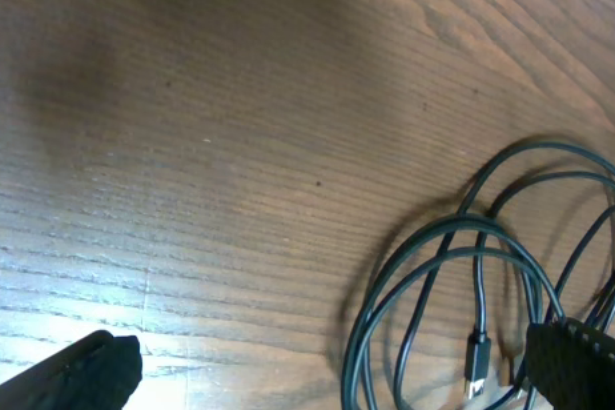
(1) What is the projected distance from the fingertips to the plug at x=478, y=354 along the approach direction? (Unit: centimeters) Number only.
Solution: 12.9
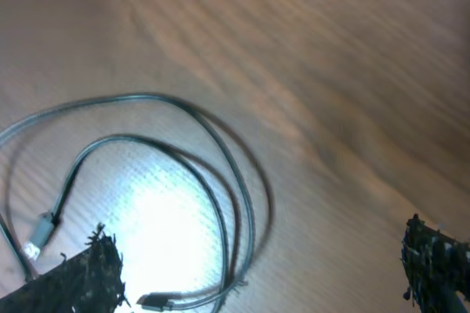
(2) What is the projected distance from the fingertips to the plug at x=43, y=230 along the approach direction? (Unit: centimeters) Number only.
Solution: 11.7
